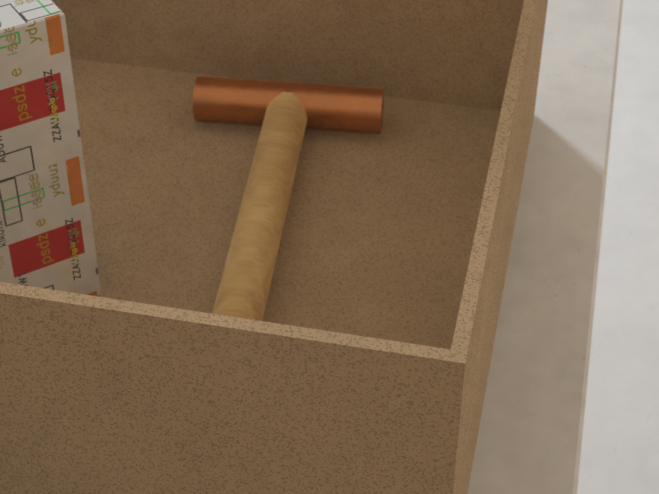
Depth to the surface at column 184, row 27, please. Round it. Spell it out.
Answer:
eighty-four centimetres
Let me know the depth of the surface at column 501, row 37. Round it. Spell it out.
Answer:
eighty centimetres
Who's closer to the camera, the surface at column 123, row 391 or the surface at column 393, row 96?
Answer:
the surface at column 123, row 391
